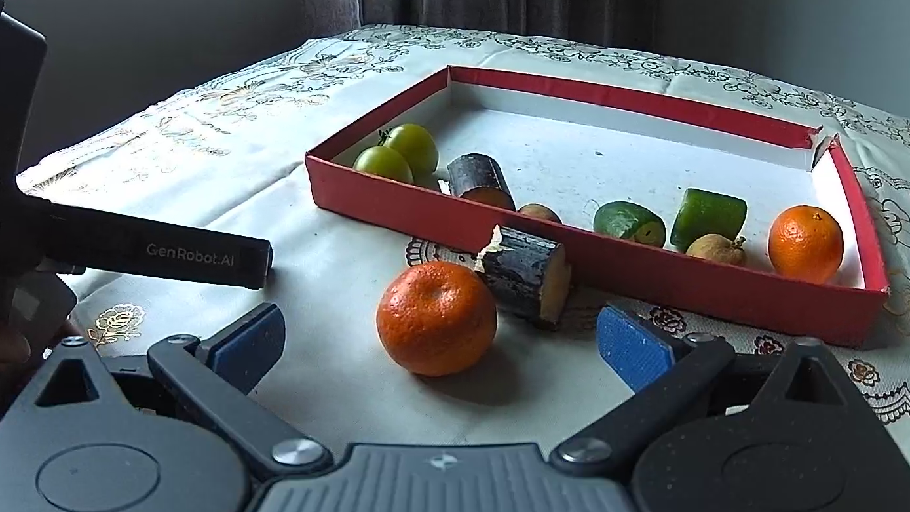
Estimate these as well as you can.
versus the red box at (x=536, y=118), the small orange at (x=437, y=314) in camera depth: closer
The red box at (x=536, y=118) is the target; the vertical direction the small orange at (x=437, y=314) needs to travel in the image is up.
